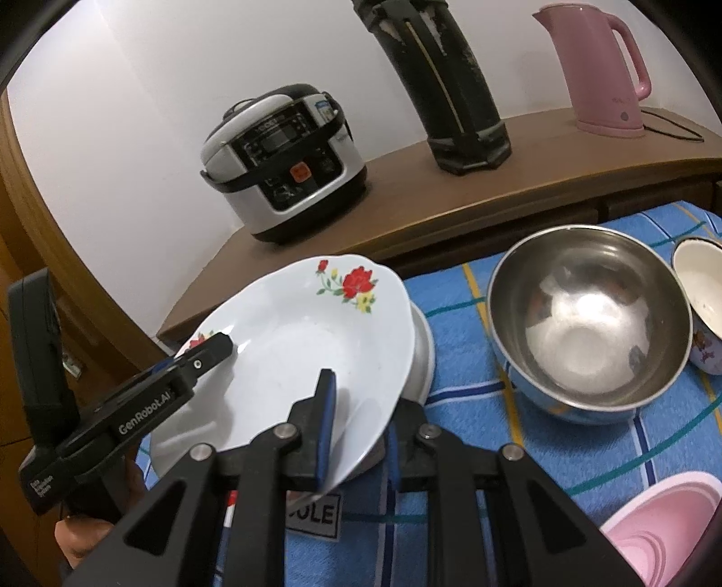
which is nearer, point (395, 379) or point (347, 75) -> point (395, 379)
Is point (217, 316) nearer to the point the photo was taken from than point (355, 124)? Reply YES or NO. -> YES
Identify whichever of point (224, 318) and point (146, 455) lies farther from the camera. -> point (146, 455)
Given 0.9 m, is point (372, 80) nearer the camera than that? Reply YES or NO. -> YES
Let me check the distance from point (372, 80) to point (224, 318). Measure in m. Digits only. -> 0.575
